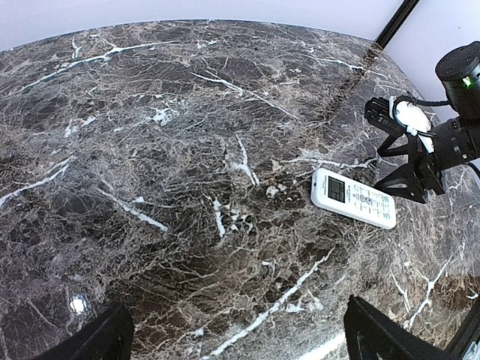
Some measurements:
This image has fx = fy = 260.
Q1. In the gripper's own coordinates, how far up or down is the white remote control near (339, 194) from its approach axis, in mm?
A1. The up/down move of the end effector in its own frame that lines it up with the white remote control near (339, 194) is 45 millimeters down.

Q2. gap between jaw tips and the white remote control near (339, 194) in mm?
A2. Distance from the claw tips to the white remote control near (339, 194) is estimated at 233 millimeters.

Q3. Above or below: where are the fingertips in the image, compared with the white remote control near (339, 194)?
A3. The fingertips appear below the white remote control near (339, 194) in the image.

